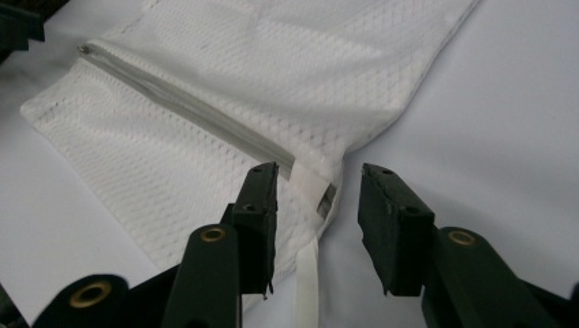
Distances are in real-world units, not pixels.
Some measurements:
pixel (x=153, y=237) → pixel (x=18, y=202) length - 5.6 inches
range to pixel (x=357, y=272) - 5.2 inches
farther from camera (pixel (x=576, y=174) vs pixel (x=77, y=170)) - pixel (x=77, y=170)
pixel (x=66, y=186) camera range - 8.6 inches
